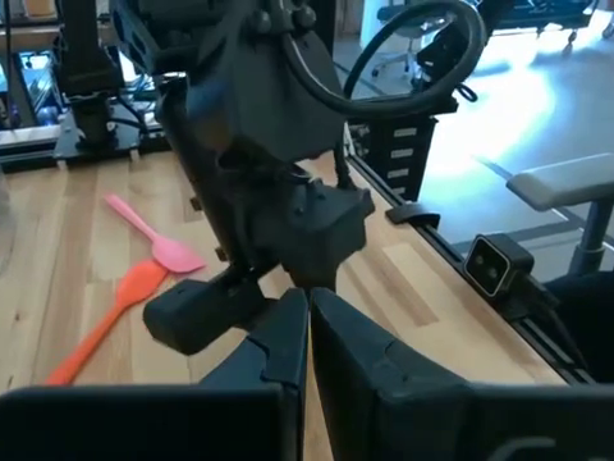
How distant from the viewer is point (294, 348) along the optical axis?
0.070 metres

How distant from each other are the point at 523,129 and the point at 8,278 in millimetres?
3121

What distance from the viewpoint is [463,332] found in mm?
368

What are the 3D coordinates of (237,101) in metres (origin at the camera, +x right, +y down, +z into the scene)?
(-0.030, -0.055, 0.177)

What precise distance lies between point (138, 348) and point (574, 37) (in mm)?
5864

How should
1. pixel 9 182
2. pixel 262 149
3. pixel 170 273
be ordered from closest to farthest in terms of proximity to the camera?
pixel 262 149, pixel 170 273, pixel 9 182

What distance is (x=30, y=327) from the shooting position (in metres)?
0.351

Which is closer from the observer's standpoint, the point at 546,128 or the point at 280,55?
the point at 280,55

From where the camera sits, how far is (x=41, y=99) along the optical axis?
1.798 metres

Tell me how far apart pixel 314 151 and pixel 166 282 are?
26.5 cm

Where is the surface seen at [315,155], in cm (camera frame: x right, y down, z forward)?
(0.4, -3.6, 20.1)

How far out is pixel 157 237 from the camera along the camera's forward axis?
45.7 centimetres

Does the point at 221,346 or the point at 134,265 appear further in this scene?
the point at 134,265

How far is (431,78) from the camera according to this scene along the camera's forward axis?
2.525ft

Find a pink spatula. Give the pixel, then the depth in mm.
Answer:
(149,231), 468 mm

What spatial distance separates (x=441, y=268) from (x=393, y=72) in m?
3.734

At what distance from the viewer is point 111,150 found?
61.1 cm

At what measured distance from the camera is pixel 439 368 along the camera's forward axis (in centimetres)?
6.6
